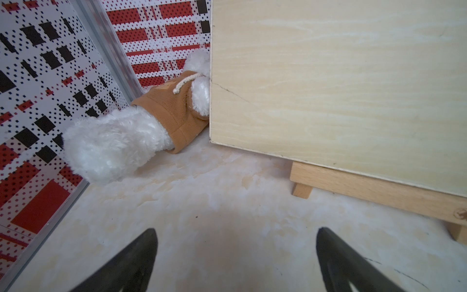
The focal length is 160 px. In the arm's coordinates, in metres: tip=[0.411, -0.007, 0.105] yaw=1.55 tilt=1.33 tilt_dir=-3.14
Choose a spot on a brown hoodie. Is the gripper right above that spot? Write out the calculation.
Brown hoodie: pixel (169, 106)
Going straight down, the gripper lands at: (245, 280)
Error right in the image: about -0.094 m
Error up in the image: about 0.167 m
Image right, in the arm's axes = (cos(yaw), sin(yaw)) = (cos(1.55), sin(1.55)) = (0.021, 1.000)
Image up, in the arm's axes = (-sin(yaw), cos(yaw)) = (-1.000, 0.021)
Move = error right * image right + error up * image up = -0.094 * (0.021, 1.000) + 0.167 * (-1.000, 0.021) = (-0.169, -0.090) m
Goal = tip + move = (0.411, -0.007) + (-0.169, -0.090) = (0.242, -0.097) m
Length of the move = sqrt((-0.169)^2 + (-0.090)^2) = 0.191 m
Lined up (within 0.02 m)? 0.191 >= 0.02, so no
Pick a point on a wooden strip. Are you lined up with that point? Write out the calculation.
Wooden strip: pixel (375, 194)
Going straight down, the gripper lands at: (245, 280)
Error right in the image: about 0.125 m
Error up in the image: about 0.047 m
Image right, in the arm's axes = (cos(yaw), sin(yaw)) = (cos(1.55), sin(1.55)) = (0.021, 1.000)
Image up, in the arm's axes = (-sin(yaw), cos(yaw)) = (-1.000, 0.021)
Move = error right * image right + error up * image up = 0.125 * (0.021, 1.000) + 0.047 * (-1.000, 0.021) = (-0.044, 0.126) m
Goal = tip + move = (0.411, -0.007) + (-0.044, 0.126) = (0.367, 0.119) m
Length of the move = sqrt((-0.044)^2 + 0.126^2) = 0.133 m
Lined up (within 0.02 m)? 0.133 >= 0.02, so no
